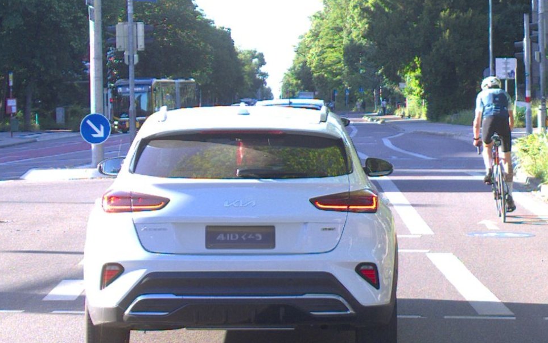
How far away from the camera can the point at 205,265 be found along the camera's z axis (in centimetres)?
1039

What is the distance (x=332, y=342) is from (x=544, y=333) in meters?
2.44

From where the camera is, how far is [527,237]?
21235 mm

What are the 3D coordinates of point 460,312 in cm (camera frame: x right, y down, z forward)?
(134, 101, 1404)

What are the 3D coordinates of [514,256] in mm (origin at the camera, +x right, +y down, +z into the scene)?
(2315, 811, 18730)

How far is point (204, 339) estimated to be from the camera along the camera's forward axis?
10.5 meters

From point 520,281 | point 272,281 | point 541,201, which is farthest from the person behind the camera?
point 541,201

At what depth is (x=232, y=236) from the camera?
1037 centimetres

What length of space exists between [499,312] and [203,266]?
4.18m

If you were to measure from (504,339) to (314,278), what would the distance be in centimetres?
262

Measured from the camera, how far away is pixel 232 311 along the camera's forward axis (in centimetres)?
1035

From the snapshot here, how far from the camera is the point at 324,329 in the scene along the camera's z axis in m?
10.3

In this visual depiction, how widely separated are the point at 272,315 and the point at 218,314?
0.29m

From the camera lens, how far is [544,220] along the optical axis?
23994 millimetres

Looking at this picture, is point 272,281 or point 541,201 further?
point 541,201

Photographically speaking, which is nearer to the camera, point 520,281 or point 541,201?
point 520,281

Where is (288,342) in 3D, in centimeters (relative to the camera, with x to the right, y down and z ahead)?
(8, 92, 1061)

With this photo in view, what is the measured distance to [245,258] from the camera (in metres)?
10.2

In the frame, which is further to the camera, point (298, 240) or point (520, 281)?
point (520, 281)

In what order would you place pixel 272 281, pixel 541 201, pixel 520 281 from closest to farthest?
1. pixel 272 281
2. pixel 520 281
3. pixel 541 201

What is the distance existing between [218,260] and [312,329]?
2.07 ft

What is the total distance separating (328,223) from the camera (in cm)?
1041

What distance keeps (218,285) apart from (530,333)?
3365 millimetres
